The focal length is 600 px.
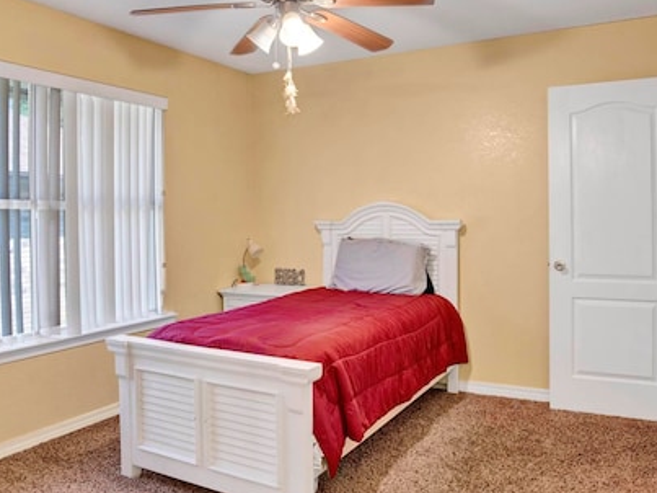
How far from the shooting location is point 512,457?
10.0 ft

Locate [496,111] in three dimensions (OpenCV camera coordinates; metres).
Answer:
(1.15, -0.92, 4.07)

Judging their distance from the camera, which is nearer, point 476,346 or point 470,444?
point 470,444

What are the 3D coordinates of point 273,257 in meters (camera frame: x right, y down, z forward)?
(-0.46, 0.08, 5.04)

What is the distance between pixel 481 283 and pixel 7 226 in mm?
2955

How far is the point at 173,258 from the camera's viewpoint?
426 cm

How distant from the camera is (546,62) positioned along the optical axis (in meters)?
3.91

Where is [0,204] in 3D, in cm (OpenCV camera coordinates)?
(-171, -22, 311)

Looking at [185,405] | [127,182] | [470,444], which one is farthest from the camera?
[127,182]

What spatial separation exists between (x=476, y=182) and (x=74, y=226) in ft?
8.63

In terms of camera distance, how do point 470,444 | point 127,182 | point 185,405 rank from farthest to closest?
point 127,182 → point 470,444 → point 185,405

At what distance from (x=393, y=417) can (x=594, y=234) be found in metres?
1.64

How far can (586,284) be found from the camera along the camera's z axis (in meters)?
3.70

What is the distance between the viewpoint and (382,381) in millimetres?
2965

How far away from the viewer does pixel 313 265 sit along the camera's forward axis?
485cm

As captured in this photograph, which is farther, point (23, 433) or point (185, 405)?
point (23, 433)

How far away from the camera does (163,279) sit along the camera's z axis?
4.17 meters

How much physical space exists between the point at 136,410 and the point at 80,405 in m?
0.98

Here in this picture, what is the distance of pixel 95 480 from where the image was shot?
9.32 ft

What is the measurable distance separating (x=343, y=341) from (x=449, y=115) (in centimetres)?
217

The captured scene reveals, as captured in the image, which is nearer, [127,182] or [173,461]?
[173,461]

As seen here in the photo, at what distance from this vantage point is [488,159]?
162 inches

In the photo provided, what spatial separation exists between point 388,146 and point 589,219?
1.52 metres
